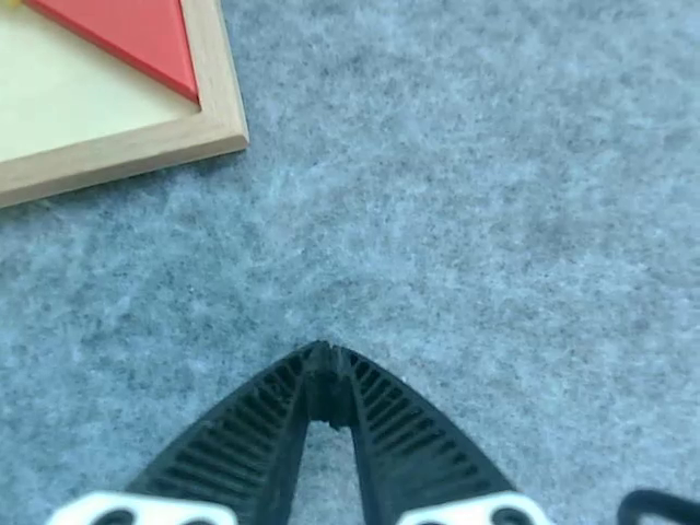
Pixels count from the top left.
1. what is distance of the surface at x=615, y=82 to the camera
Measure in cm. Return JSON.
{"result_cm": 14.3}
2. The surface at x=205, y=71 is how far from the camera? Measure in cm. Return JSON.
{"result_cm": 13.9}
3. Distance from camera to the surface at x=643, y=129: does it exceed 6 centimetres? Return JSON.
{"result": true}
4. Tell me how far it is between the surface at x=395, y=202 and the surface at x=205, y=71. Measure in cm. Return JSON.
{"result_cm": 6.5}
